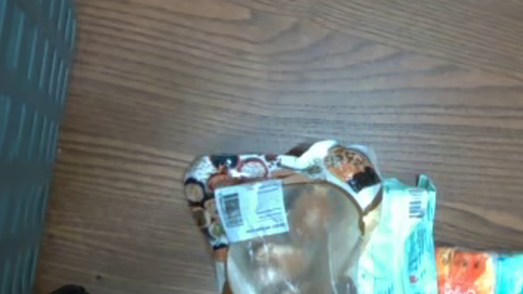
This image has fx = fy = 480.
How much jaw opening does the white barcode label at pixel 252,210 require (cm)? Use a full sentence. To grasp the white barcode label at pixel 252,210, the gripper must open about 4.8 cm.
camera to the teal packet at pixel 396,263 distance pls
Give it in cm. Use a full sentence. In camera coordinates, the teal packet at pixel 396,263 has a depth of 37.7 cm.
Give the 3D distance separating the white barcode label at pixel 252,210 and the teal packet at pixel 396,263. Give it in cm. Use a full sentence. Between the white barcode label at pixel 252,210 and the teal packet at pixel 396,263, the distance is 12.3 cm.
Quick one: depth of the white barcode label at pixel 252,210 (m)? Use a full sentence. The white barcode label at pixel 252,210 sits 0.337 m from the camera.
